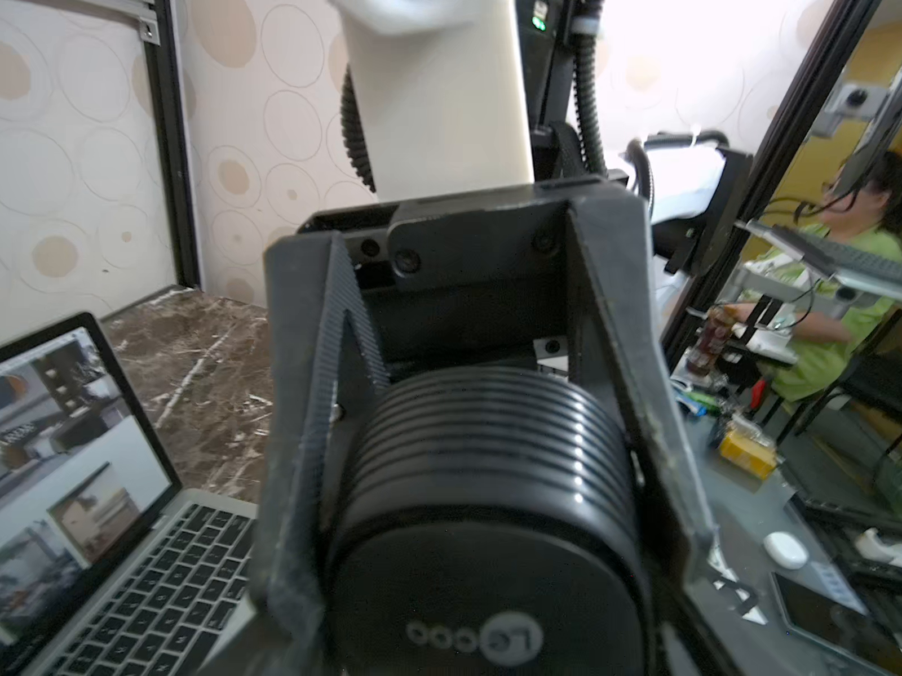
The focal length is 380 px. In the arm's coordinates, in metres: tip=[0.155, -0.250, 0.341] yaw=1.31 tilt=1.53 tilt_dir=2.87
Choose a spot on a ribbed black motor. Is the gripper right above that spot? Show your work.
Ribbed black motor: pixel (484, 468)
Spot straight below the gripper: (494, 551)
Error right in the image ≈ -0.012 m
Error up in the image ≈ -0.020 m, after correcting for the viewing angle (in raw pixels, the point is above the landing spot)
Image right, in the arm's axes = (cos(yaw), sin(yaw)) = (cos(1.31), sin(1.31)) = (0.258, 0.966)
Image up, in the arm's axes = (-sin(yaw), cos(yaw)) = (-0.966, 0.258)
Move = error right × image right + error up × image up = -0.012 × (0.258, 0.966) + (-0.020) × (-0.966, 0.258) = (0.016, -0.017) m
Goal = tip + move = (0.155, -0.250) + (0.016, -0.017) = (0.171, -0.267) m
Length of the move = √(0.016² + (-0.017)²) = 0.023 m
Lined up (within 0.02 m)? 0.023 ≥ 0.02, so no
